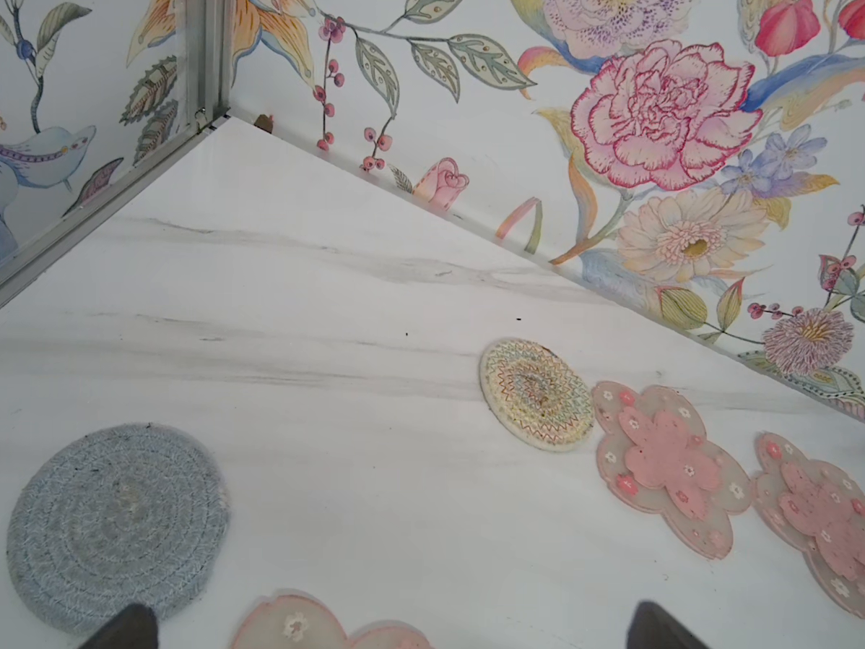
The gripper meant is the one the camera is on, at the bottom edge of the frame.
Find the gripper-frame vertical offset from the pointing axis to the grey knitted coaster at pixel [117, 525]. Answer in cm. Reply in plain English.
Shift 10.7 cm down.
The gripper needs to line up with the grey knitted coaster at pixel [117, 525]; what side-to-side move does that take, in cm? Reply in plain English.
From here, 14.7 cm left.
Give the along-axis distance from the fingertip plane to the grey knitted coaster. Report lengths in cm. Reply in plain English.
That'd be 13.9 cm.
